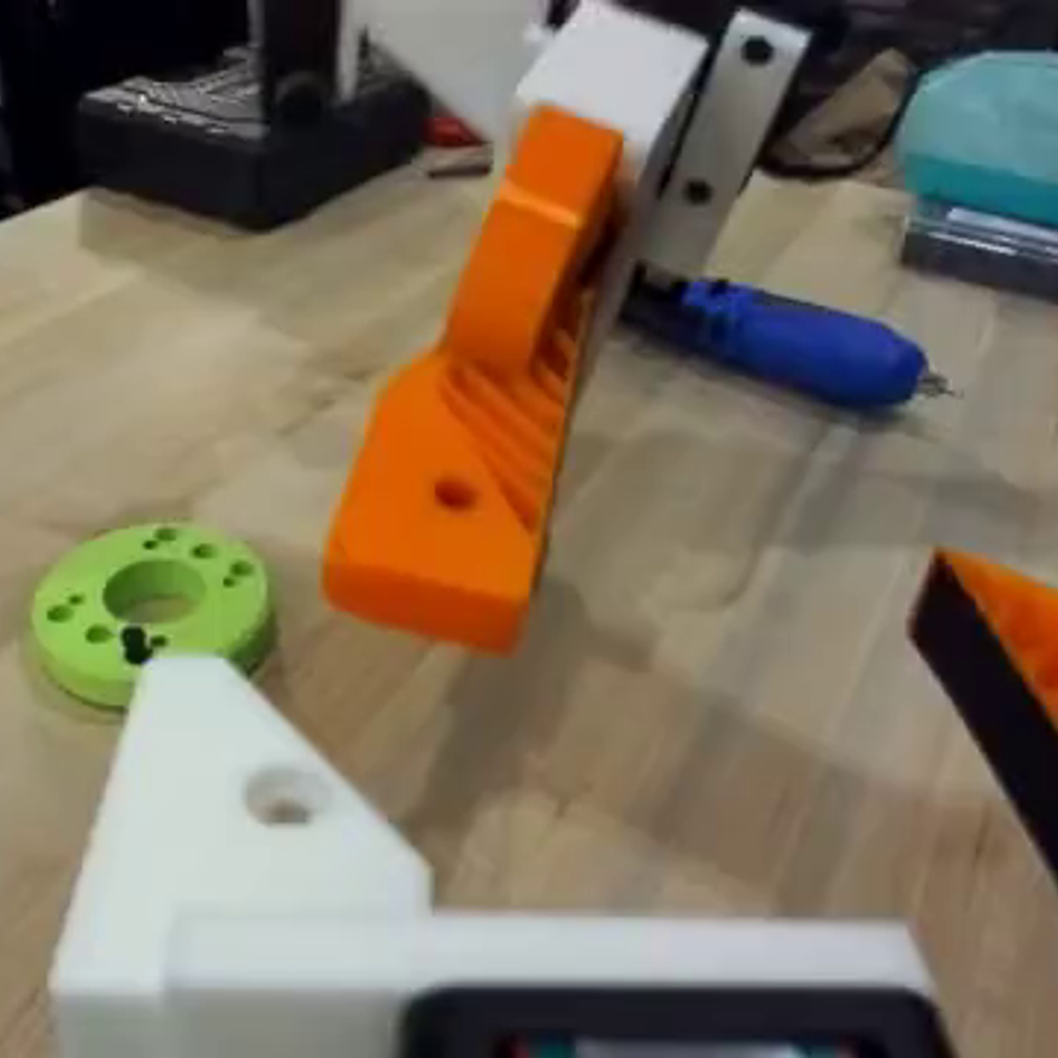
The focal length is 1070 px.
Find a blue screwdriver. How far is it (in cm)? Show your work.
Location: (818, 351)
Edge pixels: (777, 383), (803, 305)
Size in the image = sqrt((803 - 777)^2 + (383 - 305)^2) = 82 px
Real size: about 4.3 cm
Depth = focal length * real size / size in the image = 1070 * 4.3 / 82 = 56.1 cm
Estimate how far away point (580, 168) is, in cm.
21.3
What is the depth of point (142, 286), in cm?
65.5
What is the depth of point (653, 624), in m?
0.435
